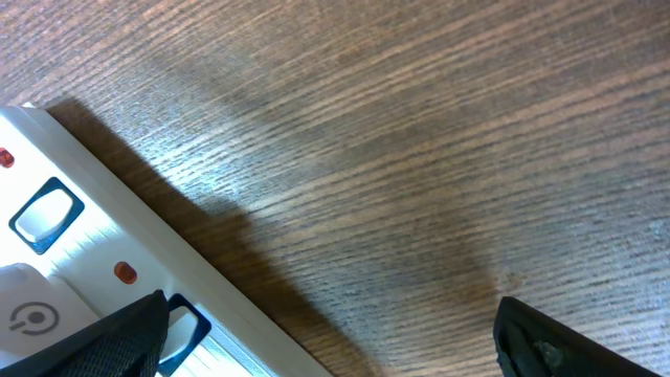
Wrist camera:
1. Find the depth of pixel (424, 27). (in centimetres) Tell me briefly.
In camera coordinates, pixel (424, 27) has a depth of 9.4 cm.
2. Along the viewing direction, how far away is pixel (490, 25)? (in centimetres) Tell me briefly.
The depth of pixel (490, 25) is 9.0 cm.
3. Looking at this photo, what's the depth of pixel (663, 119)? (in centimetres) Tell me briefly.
In camera coordinates, pixel (663, 119) has a depth of 8.5 cm.
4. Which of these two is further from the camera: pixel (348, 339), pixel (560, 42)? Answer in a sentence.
Comparing pixel (560, 42) and pixel (348, 339), the more distant object is pixel (348, 339).
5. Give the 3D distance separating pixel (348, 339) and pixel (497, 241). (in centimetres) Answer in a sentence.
A string stretched from pixel (348, 339) to pixel (497, 241) would measure 5.7 cm.
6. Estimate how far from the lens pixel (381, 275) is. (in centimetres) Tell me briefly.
Pixel (381, 275) has a depth from the camera of 10.7 cm.
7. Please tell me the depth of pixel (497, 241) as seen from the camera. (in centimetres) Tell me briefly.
The depth at pixel (497, 241) is 9.8 cm.
